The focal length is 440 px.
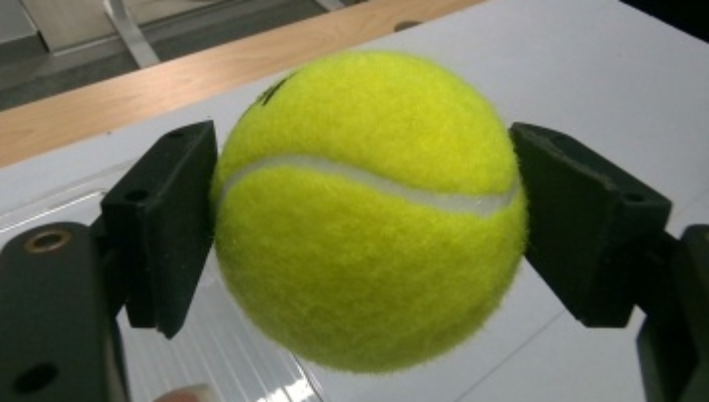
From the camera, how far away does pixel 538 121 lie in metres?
0.388

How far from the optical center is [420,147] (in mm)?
79

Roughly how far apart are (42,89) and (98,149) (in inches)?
52.92

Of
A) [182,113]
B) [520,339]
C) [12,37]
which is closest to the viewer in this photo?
[520,339]

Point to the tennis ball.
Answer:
(370, 211)

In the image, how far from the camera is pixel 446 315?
0.272 feet

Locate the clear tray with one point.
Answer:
(240,391)

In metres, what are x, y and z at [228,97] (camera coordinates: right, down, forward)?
(-0.111, -0.091, 0.373)

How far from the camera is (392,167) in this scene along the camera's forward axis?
77 mm

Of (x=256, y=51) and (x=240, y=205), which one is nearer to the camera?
(x=240, y=205)

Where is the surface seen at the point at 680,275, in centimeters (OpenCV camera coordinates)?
(5.2, 1.2, 7.2)

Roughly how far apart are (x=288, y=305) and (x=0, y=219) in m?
0.288

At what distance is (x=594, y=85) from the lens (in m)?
0.433

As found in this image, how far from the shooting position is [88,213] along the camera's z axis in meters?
0.283

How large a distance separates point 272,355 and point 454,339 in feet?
0.558

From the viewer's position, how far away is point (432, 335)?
0.084 metres

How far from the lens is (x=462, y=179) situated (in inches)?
3.15

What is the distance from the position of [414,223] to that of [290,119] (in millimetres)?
31

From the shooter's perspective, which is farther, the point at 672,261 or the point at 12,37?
the point at 12,37
